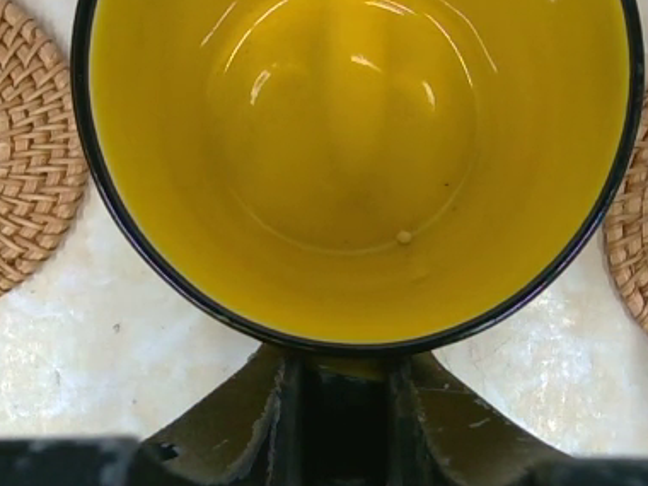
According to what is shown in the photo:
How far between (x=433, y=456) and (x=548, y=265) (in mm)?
41

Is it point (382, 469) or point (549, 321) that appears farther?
point (549, 321)

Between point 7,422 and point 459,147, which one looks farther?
point 7,422

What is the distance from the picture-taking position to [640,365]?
0.200 metres

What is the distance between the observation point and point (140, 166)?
107 millimetres

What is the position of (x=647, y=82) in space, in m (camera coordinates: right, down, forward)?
(0.097, -0.048, 0.197)

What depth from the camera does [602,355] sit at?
0.200 meters

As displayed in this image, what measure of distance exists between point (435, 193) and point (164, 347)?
0.097 meters

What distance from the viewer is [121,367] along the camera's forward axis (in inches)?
7.79

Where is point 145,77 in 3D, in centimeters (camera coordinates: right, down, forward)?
(-2.9, -2.7, 11.1)

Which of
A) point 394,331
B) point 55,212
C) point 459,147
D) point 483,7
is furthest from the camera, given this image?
point 55,212

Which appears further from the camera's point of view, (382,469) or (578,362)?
(578,362)

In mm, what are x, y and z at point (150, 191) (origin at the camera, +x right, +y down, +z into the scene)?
(-27, -8, 107)

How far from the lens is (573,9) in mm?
106

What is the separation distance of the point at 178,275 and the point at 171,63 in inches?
1.69

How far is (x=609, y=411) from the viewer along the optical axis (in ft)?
0.658

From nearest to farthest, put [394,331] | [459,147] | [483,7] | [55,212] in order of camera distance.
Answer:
[394,331]
[483,7]
[459,147]
[55,212]

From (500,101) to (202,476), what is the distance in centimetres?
9.8

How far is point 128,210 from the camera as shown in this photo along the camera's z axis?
9.8 centimetres

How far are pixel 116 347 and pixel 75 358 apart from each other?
13mm

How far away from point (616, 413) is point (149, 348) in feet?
0.468

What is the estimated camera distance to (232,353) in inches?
7.81

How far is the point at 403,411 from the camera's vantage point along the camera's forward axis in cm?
9.4
